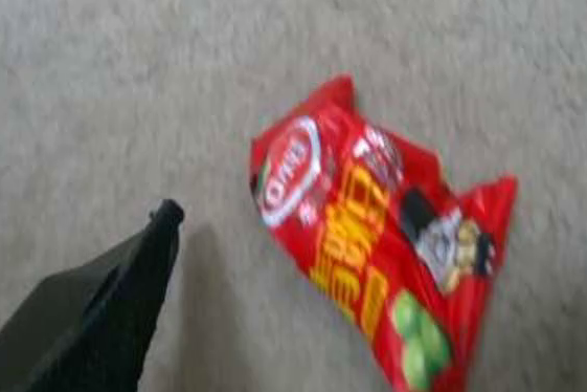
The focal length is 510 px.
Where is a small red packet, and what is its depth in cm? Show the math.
Location: (386, 284)
Opposite edges: (336, 302), (515, 181)
Size in the image = sqrt((515 - 336)^2 + (302 - 181)^2) = 216 px
Real size: about 4.8 cm
Depth = focal length * real size / size in the image = 510 * 4.8 / 216 = 11.3 cm
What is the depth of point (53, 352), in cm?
7.6
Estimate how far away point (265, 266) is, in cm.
12.9
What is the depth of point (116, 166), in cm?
13.6
